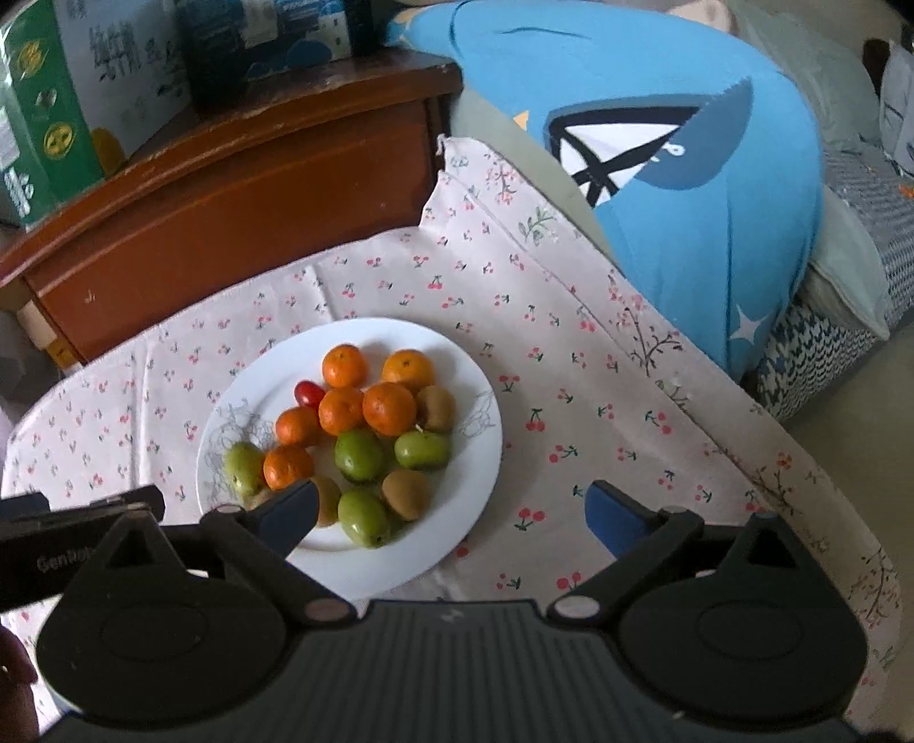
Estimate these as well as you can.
In the real world, how wide is the orange at (388,406)? In cm, please. Round it. Answer in a sentence. Answer: The true width of the orange at (388,406) is 3 centimetres.
Out of the orange at (388,406) and the white plate, which one is the farther away? Answer in a sentence. Answer: Between the orange at (388,406) and the white plate, the one lying at greater depth is the white plate.
Depth reading at the cherry-print cloth? In cm, please. Round it. Answer in a sentence. Answer: The camera's distance to the cherry-print cloth comes out to 27 centimetres.
Guess how far the tangerine at (341,406) is from the lens. In cm, please. Round it. Answer in a sentence. Answer: The image puts the tangerine at (341,406) at a depth of 25 centimetres.
